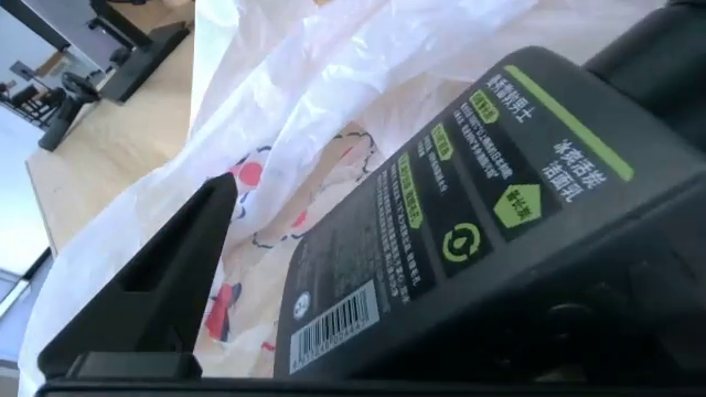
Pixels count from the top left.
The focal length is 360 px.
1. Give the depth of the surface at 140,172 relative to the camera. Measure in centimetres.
37
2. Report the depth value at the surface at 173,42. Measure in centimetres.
61
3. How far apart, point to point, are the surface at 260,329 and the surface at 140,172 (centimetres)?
29
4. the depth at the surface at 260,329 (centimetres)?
16
